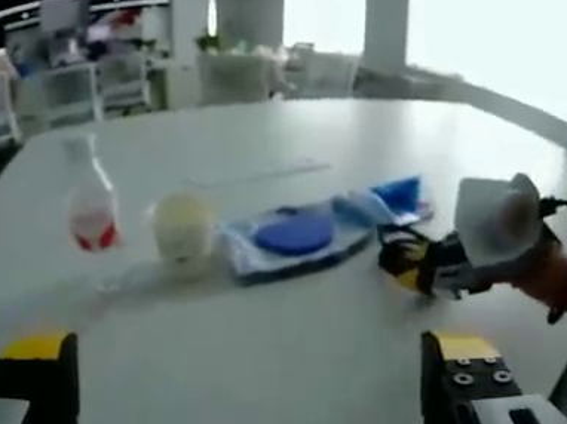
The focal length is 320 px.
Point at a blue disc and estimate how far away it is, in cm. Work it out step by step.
Position in the image: (302, 233)
Edge pixels: (254, 234), (331, 234)
Span in pixels = 331 - 254 = 77 px
Actual span ≈ 10.1 cm
Distance from the camera = focal length × actual span / span in pixels = 320 × 10.1 / 77 = 42.0 cm
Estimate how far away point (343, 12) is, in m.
2.99
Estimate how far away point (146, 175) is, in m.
0.59
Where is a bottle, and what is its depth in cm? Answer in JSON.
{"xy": [94, 232], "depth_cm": 27.7}
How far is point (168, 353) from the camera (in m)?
0.26
